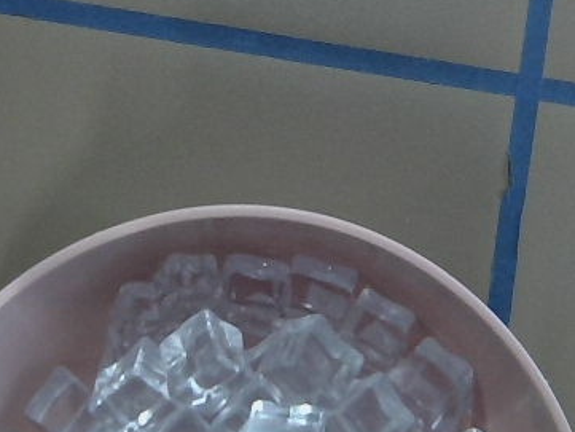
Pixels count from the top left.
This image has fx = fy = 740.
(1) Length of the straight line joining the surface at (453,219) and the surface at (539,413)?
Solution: 10.7 centimetres
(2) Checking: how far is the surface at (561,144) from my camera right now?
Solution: 31.1 centimetres
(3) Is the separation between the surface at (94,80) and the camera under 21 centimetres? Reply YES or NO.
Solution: NO
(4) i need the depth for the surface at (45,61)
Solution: 30.0 centimetres
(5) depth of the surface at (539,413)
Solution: 21.7 centimetres
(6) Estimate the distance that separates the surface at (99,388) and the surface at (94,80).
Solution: 12.6 centimetres
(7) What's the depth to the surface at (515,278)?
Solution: 30.9 centimetres
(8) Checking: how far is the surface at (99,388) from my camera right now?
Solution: 24.9 centimetres
